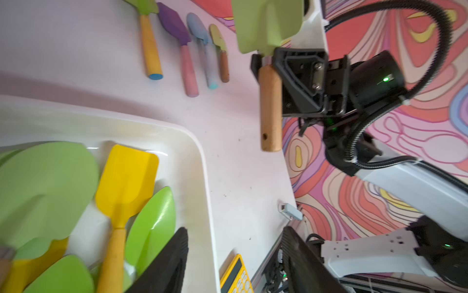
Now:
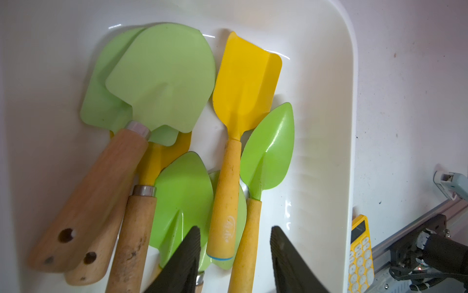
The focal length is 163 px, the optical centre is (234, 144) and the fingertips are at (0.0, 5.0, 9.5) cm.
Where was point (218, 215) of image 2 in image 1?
out of view
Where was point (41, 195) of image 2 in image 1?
out of view
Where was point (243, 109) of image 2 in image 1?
[127, 198]
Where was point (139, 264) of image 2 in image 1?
out of view
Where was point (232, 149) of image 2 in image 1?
[115, 238]
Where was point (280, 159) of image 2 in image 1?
[166, 231]
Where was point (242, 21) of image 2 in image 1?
[123, 135]
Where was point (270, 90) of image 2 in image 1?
[151, 180]
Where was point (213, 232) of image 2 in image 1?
out of view
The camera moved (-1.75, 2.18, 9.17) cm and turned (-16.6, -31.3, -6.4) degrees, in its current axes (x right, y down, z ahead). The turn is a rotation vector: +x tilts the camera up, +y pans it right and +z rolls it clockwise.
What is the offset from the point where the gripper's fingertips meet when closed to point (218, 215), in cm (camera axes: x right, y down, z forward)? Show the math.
Same point in image 1: out of view, so can't triangulate
Estimated depth ≈ 14.5 cm
Right of the camera ≈ -1.5 cm
Down from the camera ≈ 5.9 cm
Offset = (right, down, depth) - fingertips = (-1.5, 5.9, 14.5) - (0.0, 5.0, 9.5) = (-1.5, 0.9, 5.0) cm
Between the fingers? no
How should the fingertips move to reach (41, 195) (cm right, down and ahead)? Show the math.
Same point in image 1: out of view, so can't triangulate
Estimated depth ≈ 13.1 cm
Right of the camera ≈ -15.5 cm
Down from the camera ≈ 3.9 cm
Offset = (right, down, depth) - fingertips = (-15.5, 3.9, 13.1) - (0.0, 5.0, 9.5) = (-15.5, -1.1, 3.6) cm
Between the fingers? no
